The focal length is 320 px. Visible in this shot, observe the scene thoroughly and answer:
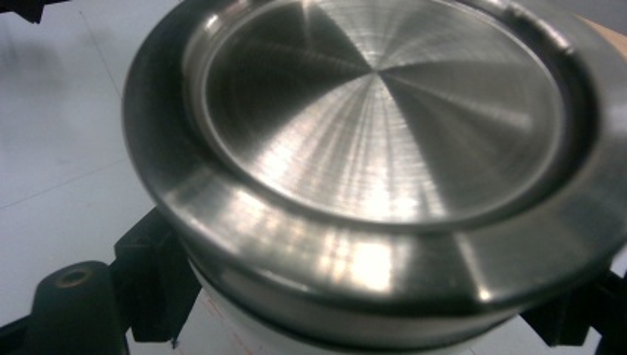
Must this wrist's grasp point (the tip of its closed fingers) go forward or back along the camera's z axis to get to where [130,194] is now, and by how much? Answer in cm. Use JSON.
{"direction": "forward", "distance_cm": 8.5}

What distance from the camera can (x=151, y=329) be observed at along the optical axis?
0.076m

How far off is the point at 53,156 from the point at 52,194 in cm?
3.3

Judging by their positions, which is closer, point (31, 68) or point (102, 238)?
point (102, 238)

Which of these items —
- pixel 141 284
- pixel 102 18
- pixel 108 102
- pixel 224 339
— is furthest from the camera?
pixel 102 18

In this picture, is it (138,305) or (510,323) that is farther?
(510,323)

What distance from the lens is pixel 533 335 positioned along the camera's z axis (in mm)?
153

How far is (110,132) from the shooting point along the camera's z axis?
0.749ft

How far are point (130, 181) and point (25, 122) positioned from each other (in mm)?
106

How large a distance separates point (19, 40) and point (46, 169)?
0.171 m

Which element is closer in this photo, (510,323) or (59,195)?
(510,323)

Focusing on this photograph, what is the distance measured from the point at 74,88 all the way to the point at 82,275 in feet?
0.829

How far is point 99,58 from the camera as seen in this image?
28.0 cm

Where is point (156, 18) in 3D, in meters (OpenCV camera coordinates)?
(-0.158, -0.160, 0.322)

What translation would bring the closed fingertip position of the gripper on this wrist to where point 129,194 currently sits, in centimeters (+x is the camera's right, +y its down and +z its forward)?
(-12.2, 0.4, 8.5)

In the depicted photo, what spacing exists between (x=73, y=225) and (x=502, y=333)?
23.5 cm

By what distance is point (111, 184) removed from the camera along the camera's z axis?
0.201 m

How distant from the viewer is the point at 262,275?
0.190ft

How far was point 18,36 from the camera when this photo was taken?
0.293 m

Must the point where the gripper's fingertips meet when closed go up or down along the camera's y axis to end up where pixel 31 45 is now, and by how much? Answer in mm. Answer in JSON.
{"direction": "up", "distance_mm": 125}

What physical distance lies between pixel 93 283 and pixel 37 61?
30.9 centimetres

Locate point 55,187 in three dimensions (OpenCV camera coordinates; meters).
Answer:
(-0.161, 0.006, 0.199)

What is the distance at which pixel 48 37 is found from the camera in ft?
0.965

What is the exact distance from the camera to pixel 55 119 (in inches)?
9.24

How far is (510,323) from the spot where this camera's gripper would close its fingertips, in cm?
11.8

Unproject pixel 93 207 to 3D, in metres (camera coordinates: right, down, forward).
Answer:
(-0.131, 0.018, 0.191)

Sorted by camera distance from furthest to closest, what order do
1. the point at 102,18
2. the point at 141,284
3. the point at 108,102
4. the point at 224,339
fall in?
the point at 102,18 > the point at 108,102 > the point at 224,339 > the point at 141,284
